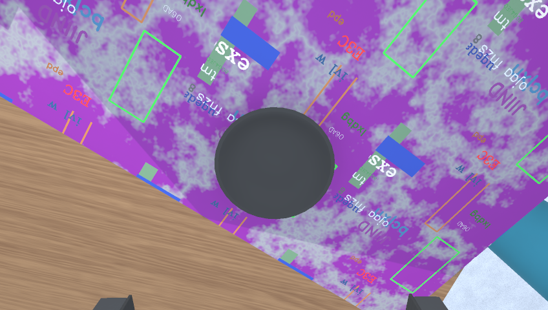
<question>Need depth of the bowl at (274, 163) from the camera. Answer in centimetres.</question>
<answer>23.0 centimetres.</answer>
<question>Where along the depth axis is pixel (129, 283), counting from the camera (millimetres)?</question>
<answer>280 millimetres.</answer>
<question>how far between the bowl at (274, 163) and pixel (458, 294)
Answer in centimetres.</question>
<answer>138.0 centimetres.</answer>
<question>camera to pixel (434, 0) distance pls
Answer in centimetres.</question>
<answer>19.3 centimetres.</answer>
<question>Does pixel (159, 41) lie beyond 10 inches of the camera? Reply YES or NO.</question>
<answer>NO.</answer>
